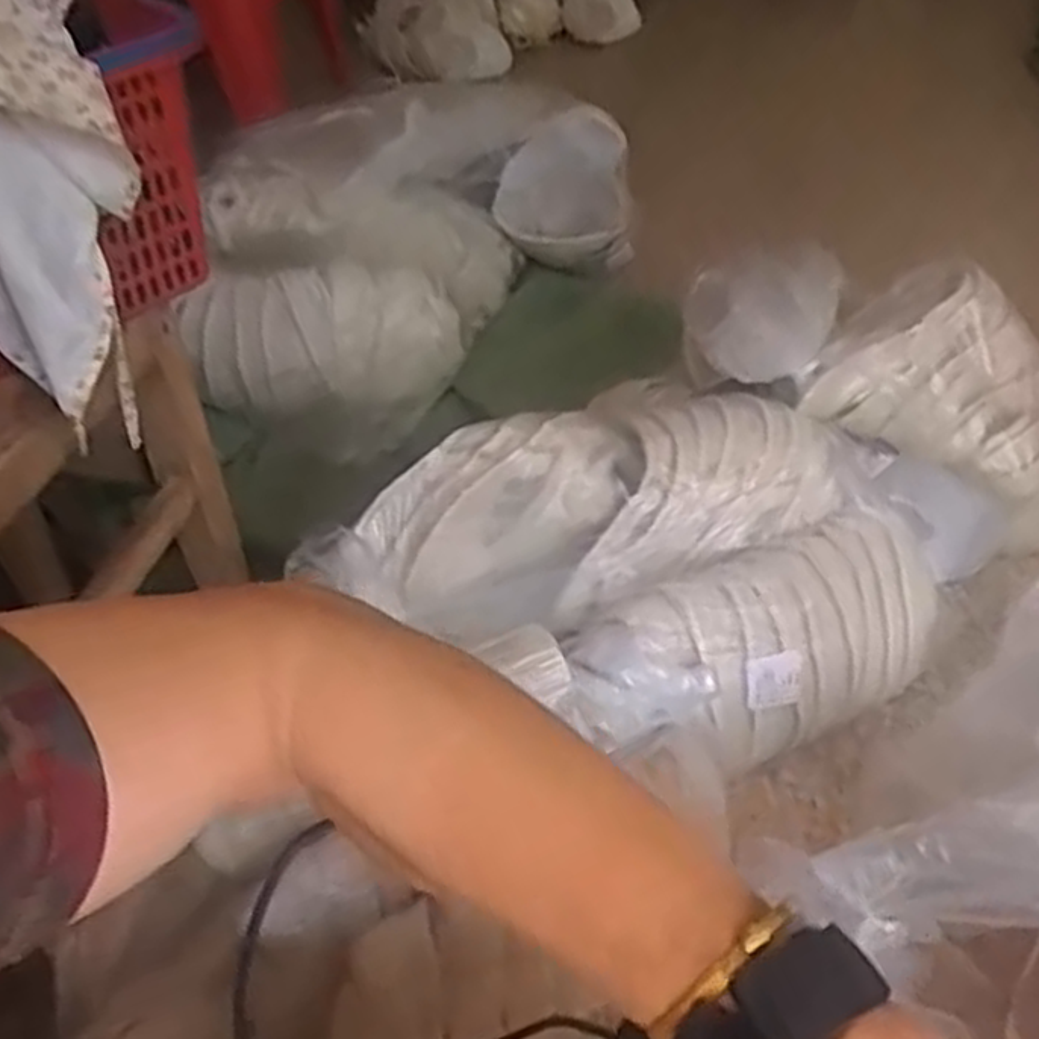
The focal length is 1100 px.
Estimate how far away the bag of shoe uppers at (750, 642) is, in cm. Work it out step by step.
Endpoints: (567, 719), (933, 573)
Real span: about 33.1 cm
Apparent span = sqrt((933 - 567)^2 + (719 - 573)^2) = 394 px
Depth = focal length * real span / apparent span = 1100 * 33.1 / 394 = 92.4 cm
